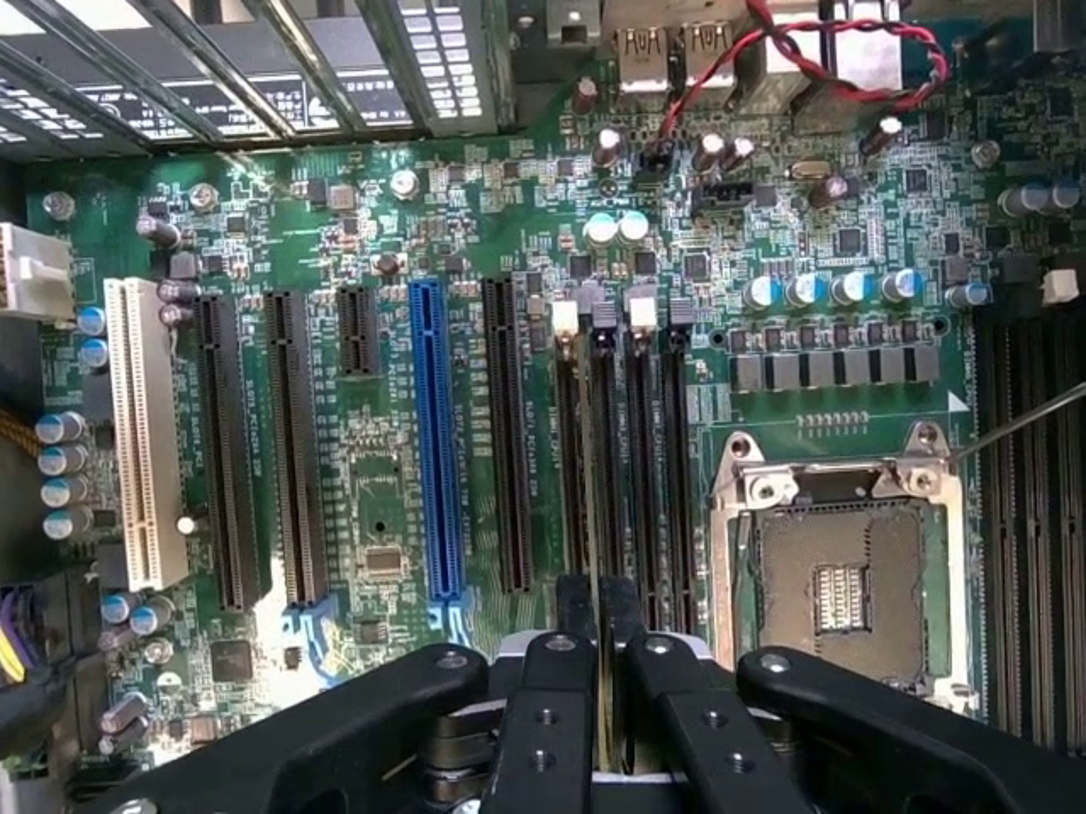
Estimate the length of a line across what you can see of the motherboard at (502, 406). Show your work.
Actual span ~ 26.8 cm
Edge pixels: (54, 433), (974, 379)
Span in the image = sqrt((974 - 54)**2 + (433 - 379)**2) = 922 px
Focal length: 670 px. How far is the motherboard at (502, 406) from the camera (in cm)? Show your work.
Distance from the camera = focal length * actual span / span in the image = 670 * 26.8 / 922 = 19.5 cm
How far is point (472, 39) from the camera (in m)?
0.142
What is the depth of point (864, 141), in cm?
19.2
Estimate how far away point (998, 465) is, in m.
0.197
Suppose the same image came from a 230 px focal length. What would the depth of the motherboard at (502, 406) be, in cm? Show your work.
Distance from the camera = focal length * actual span / span in the image = 230 * 26.8 / 922 = 6.7 cm
